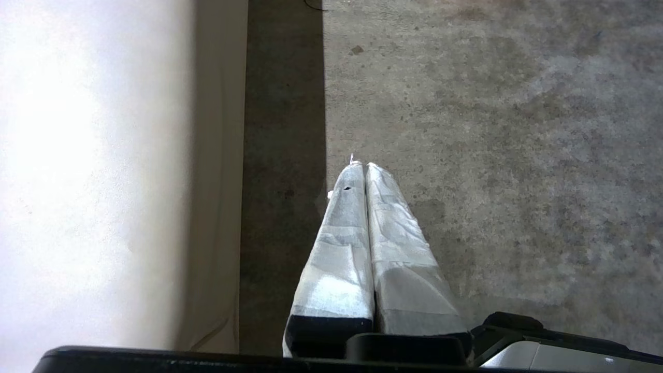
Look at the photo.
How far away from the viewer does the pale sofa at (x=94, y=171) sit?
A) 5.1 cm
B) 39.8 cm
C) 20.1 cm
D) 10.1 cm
C

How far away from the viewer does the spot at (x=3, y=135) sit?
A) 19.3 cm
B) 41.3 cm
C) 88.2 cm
A

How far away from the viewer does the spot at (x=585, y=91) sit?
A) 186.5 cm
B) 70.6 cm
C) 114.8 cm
B

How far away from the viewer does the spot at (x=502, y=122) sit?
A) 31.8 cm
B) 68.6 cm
B

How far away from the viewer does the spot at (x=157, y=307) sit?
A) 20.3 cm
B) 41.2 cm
A

